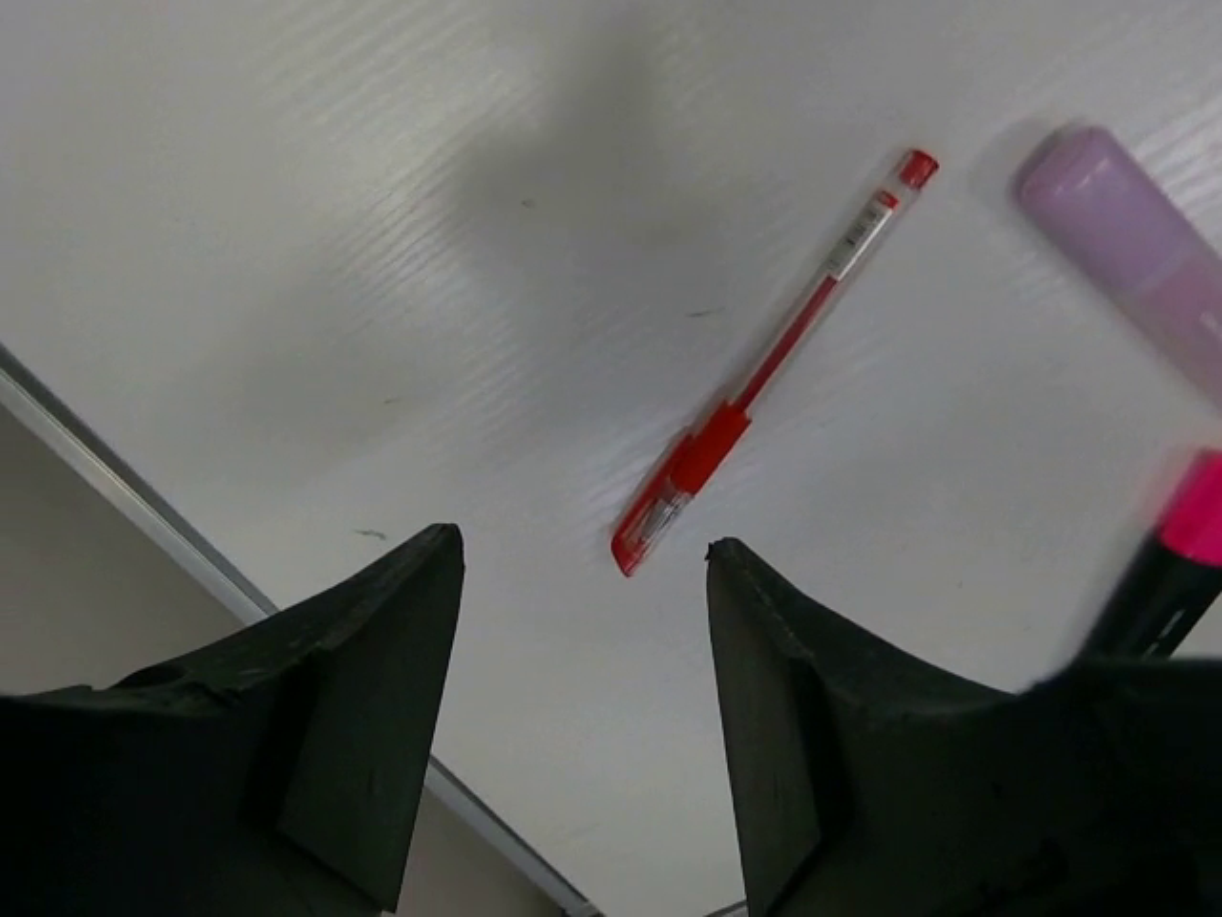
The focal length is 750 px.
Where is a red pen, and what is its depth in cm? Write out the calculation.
Position in the image: (774, 365)
Opposite edges: (613, 556), (934, 159)
Size in pixels = sqrt((934 - 613)**2 + (556 - 159)**2) = 511 px
True size ~ 14.6 cm
Depth = focal length * true size / size in pixels = 750 * 14.6 / 511 = 21.4 cm
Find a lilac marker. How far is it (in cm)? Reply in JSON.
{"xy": [1127, 237], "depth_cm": 19.1}
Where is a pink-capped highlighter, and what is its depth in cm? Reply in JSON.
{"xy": [1175, 554], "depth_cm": 24.2}
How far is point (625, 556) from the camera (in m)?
0.24
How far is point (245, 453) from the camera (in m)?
0.23
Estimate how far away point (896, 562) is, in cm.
25.5
